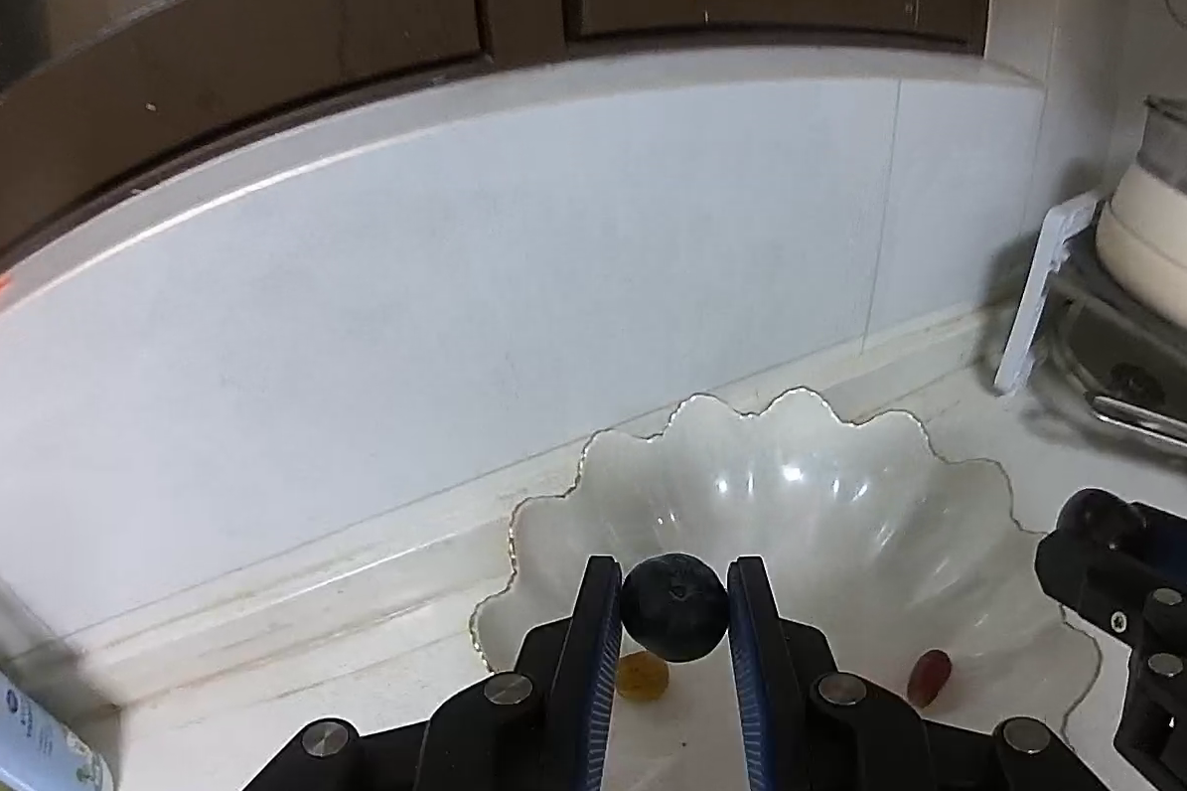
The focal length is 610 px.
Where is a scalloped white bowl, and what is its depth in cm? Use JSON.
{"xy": [892, 549], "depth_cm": 33.0}
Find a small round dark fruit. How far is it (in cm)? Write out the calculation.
Location: (671, 597)
Endpoints: (630, 572), (719, 639)
Size in the image = √((719 - 630)² + (639 - 572)²) = 111 px
Real size ≈ 2.2 cm
Depth = focal length × real size / size in the image = 610 × 2.2 / 111 = 12.1 cm
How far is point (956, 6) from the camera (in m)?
0.36
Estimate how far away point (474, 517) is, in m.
0.32
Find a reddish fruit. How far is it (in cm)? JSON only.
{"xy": [931, 670], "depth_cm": 26.7}
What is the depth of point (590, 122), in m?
0.24
